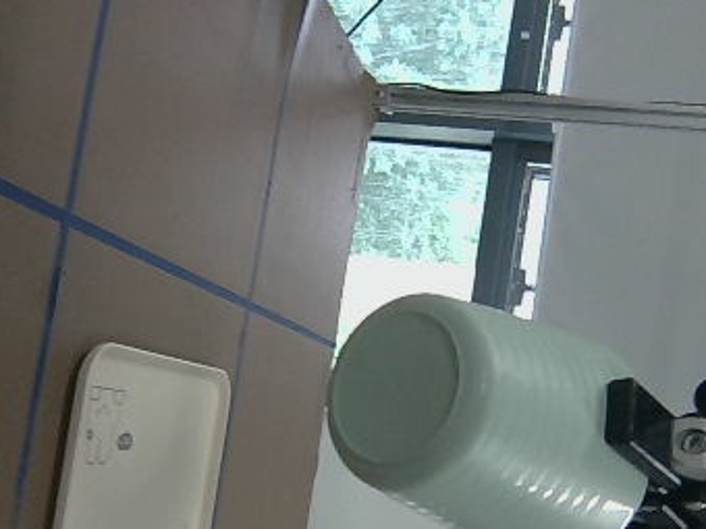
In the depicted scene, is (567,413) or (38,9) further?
(38,9)

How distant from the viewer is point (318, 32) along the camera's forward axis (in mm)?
1182

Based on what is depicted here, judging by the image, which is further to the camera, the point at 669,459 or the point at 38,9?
the point at 38,9

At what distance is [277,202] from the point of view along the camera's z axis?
3.621 ft

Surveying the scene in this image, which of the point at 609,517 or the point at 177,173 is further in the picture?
the point at 177,173

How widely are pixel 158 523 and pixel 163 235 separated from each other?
27.8cm

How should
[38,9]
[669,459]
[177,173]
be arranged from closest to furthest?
[669,459], [38,9], [177,173]

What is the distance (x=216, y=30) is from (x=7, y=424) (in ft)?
1.414

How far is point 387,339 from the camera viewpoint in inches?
13.50

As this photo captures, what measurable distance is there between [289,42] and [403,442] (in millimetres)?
832

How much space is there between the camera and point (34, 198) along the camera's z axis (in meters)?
0.645

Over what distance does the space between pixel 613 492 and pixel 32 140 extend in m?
0.460

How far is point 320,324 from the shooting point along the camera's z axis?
133.2cm

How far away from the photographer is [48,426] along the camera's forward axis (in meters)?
0.689

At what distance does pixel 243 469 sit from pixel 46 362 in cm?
46.1

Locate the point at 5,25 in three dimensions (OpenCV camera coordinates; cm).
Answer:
(-21.4, -14.7, 59.9)

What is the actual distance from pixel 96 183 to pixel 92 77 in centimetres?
7.7

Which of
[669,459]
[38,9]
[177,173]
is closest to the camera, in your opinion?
[669,459]

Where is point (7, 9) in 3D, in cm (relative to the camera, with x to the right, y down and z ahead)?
(-21.3, -15.7, 60.0)

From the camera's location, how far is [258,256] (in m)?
1.072

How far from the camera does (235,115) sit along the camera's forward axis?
38.09 inches

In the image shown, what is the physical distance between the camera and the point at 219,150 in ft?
3.074

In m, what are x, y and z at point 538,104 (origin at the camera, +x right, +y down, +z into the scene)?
(0.266, -0.228, 1.430)
